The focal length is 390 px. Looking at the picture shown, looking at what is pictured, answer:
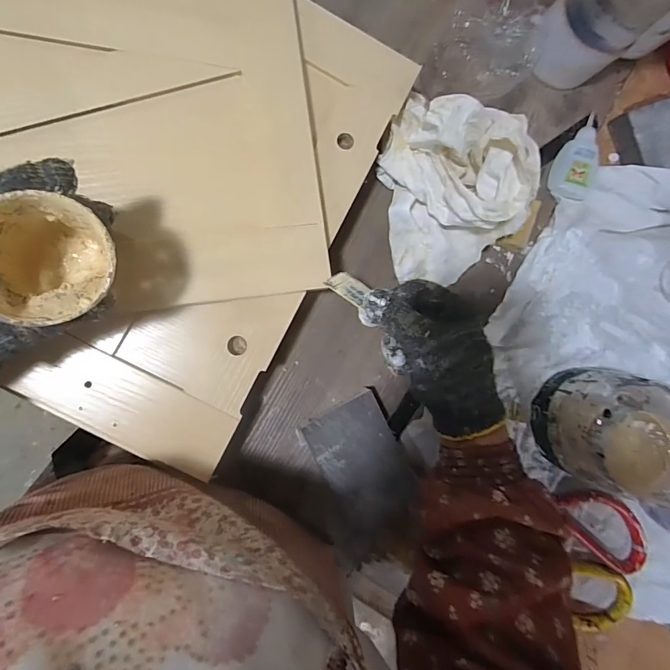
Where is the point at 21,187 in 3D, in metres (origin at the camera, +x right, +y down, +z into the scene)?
(-0.156, -0.073, 0.173)

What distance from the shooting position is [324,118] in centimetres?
31.3

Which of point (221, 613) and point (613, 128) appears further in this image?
point (613, 128)

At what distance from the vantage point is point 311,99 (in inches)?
12.22

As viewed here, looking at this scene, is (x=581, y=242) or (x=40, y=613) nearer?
(x=40, y=613)

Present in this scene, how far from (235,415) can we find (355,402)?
104 mm

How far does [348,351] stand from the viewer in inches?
14.49

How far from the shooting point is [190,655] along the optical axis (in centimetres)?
17.6

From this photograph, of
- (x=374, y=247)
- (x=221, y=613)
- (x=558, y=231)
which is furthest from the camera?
(x=558, y=231)

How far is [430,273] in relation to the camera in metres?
0.38

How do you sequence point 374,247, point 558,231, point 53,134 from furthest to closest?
1. point 558,231
2. point 374,247
3. point 53,134

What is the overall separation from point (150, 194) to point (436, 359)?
24.2 centimetres

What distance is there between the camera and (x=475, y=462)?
12.05 inches

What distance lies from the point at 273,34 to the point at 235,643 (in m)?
0.39

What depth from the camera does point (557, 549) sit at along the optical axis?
0.30m

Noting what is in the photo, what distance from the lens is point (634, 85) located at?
442 mm

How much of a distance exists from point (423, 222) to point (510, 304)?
114 mm

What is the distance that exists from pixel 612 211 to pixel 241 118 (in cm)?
37.9

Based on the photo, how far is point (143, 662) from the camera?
0.17m

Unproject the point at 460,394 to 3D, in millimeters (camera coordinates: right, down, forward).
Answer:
(87, 39, 296)

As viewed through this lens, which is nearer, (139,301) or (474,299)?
(139,301)

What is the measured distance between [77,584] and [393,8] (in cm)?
50.9

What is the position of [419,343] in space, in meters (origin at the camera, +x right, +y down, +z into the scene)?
(0.059, 0.004, 0.296)
